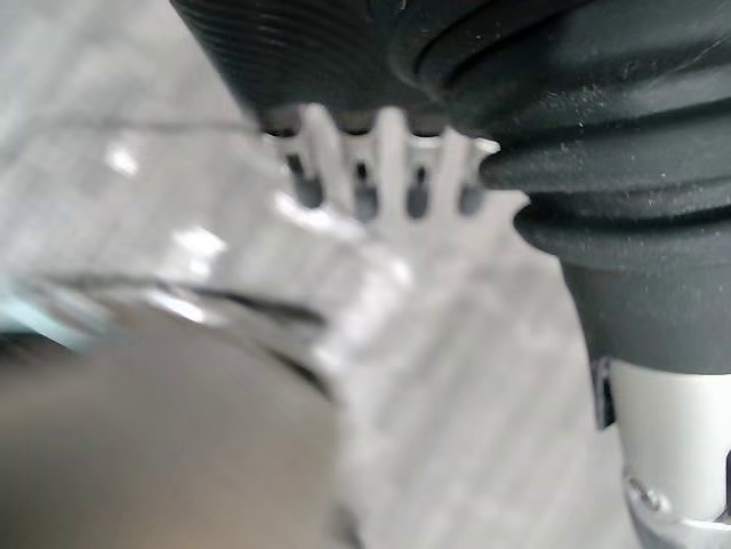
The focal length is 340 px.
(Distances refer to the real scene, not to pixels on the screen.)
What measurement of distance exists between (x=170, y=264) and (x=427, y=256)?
396 mm

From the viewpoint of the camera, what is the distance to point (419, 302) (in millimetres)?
560

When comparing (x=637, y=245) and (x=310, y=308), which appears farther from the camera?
(x=310, y=308)

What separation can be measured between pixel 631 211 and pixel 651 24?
1.02 inches

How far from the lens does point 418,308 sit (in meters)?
0.560

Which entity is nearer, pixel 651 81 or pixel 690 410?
pixel 651 81

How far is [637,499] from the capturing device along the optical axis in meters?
0.083

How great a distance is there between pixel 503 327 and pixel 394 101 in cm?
54.1

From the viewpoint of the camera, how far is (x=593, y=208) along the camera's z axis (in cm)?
6.1

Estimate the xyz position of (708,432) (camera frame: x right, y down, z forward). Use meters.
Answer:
(0.064, 0.028, 0.066)

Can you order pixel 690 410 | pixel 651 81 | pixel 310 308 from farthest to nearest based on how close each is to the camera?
pixel 310 308
pixel 690 410
pixel 651 81

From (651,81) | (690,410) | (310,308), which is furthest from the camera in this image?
(310,308)

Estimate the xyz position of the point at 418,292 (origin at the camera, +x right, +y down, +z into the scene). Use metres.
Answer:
(0.070, 0.012, 0.559)

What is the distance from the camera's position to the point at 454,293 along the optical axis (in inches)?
22.23

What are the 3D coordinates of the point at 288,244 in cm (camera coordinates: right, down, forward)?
(-13.6, -6.3, 54.1)

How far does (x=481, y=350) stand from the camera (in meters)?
0.572

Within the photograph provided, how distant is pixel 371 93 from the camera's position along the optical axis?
84 mm

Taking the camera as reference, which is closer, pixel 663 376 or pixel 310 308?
pixel 663 376

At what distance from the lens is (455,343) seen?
568 millimetres

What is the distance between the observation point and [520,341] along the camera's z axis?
577 mm

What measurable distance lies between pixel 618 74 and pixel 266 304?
1.760 feet

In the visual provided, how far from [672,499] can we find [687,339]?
4.1 centimetres

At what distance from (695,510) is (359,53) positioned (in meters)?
0.120
